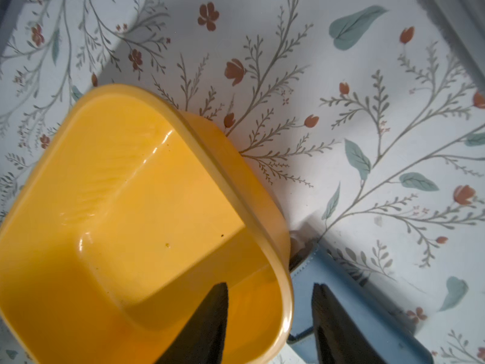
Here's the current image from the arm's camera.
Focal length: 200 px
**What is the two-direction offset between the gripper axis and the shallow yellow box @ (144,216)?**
Go 12.6 centimeters left and 3.2 centimeters down.

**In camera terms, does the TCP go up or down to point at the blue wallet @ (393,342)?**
Direction: down.

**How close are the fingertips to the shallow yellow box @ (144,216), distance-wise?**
The gap is 16.4 centimeters.

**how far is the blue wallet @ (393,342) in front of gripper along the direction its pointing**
1.7 centimeters in the pointing direction.

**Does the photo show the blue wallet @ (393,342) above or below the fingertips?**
In the photo, the blue wallet @ (393,342) is below the fingertips.

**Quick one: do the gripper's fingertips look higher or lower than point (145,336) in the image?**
In the image, the gripper's fingertips appear higher than point (145,336).

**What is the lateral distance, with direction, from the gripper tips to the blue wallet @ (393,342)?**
About 8.3 centimeters right, I think.

